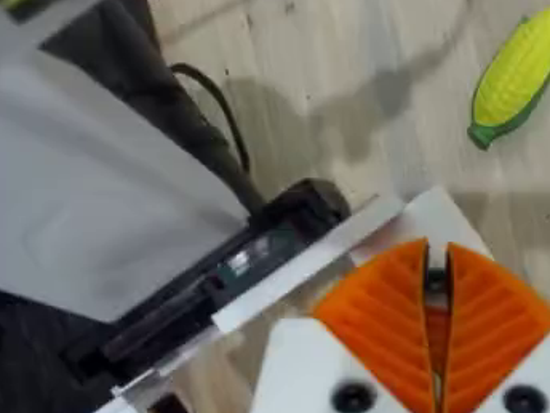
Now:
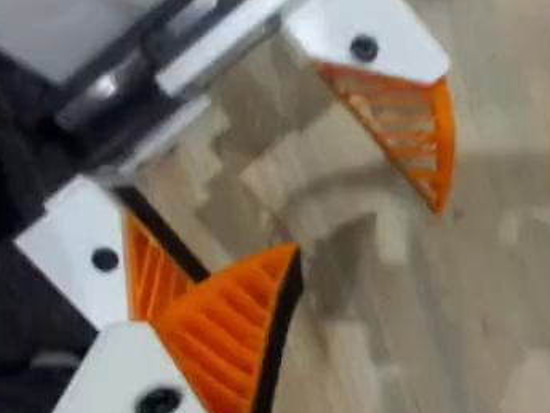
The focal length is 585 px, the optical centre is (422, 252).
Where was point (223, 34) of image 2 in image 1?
[289, 274]
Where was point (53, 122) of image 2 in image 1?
[100, 354]
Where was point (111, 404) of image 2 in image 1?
on the gripper
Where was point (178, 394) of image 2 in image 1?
on the gripper
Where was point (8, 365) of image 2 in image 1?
out of view
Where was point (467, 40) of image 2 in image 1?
[522, 199]
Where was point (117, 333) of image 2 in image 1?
on the gripper
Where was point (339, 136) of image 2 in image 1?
hidden
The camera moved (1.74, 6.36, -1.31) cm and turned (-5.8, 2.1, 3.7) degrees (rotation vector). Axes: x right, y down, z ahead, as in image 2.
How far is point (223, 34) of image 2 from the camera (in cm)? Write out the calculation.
Match in image 1: (289, 274)
Lens distortion: small
Without the rotation = (289, 274) rotated by (5.8, -2.1, -3.7) degrees = (266, 224)
Parallax in y = 224 - 34 = 190 px
Pixels from centre = 224 - 252 = -28 px
Depth = (focal length * move down - pixels from centre * move ahead) / parallax = (585 * 6.36 - (-28) * (-1.31)) / 190 = (3720.6 - 36.68) / 190 = 3683.92 / 190 = 19.4 cm
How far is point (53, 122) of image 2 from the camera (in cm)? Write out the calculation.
Match in image 1: (100, 354)
Lens distortion: small
Without the rotation = (100, 354) rotated by (5.8, -2.1, -3.7) degrees = (82, 317)
Parallax in y = 317 - 122 = 195 px
Pixels from centre = 317 - 252 = 65 px
Depth = (focal length * move down - pixels from centre * move ahead) / parallax = (585 * 6.36 - 65 * (-1.31)) / 195 = (3720.6 - (-85.15)) / 195 = 3805.75 / 195 = 19.5 cm
